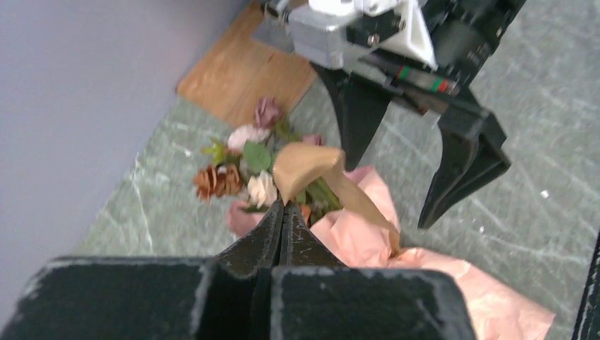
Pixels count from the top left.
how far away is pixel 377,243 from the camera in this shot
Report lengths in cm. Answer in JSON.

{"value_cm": 39.9}

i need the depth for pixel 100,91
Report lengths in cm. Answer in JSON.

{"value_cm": 45.3}

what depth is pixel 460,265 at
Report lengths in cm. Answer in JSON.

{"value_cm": 37.2}

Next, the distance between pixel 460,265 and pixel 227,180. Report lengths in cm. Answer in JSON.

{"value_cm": 31.9}

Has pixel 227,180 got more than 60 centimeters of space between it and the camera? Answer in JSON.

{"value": false}

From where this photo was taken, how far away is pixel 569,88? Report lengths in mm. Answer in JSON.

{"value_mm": 484}

